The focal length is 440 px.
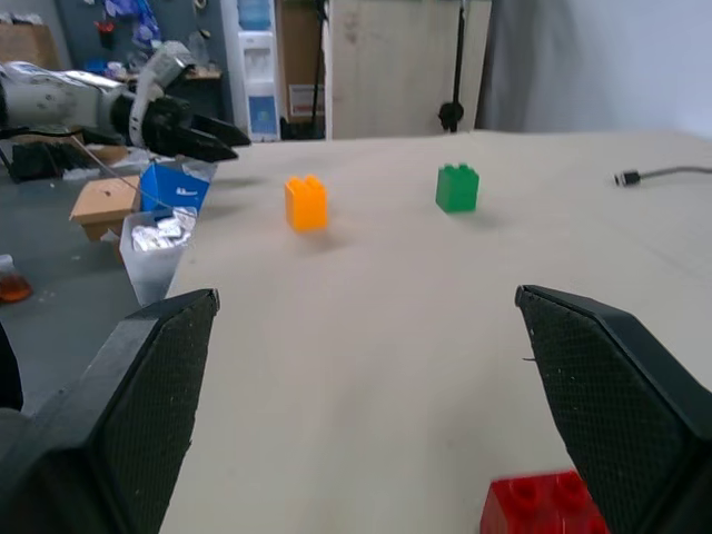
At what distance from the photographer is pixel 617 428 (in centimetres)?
6.8

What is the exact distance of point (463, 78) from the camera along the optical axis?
4.407ft

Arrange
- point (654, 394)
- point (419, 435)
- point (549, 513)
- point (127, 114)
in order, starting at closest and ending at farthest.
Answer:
1. point (654, 394)
2. point (549, 513)
3. point (419, 435)
4. point (127, 114)

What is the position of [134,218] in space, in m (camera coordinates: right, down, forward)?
(-0.624, -0.134, 1.279)

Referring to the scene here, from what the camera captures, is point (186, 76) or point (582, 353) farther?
point (186, 76)

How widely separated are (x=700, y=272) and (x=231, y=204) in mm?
407

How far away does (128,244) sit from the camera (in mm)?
1162

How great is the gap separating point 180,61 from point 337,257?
0.924ft

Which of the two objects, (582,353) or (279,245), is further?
(279,245)

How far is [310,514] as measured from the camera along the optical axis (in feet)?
0.555

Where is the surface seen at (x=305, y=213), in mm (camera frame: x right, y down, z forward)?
(-38, -45, 388)

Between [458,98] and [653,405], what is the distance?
1409mm

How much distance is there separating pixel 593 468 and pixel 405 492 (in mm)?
118

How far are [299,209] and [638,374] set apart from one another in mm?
338

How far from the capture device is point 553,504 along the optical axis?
132 millimetres

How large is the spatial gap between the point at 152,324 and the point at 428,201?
40.5cm

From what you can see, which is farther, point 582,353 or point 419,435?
point 419,435

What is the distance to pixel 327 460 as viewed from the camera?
190 millimetres

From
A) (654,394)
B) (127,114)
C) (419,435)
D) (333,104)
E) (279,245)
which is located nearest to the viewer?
(654,394)

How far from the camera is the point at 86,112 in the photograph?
0.443 meters

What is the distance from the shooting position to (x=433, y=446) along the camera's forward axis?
0.196 meters

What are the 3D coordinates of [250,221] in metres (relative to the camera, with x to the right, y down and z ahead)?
(-0.090, -0.040, 0.410)

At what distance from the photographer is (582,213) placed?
1.412 feet
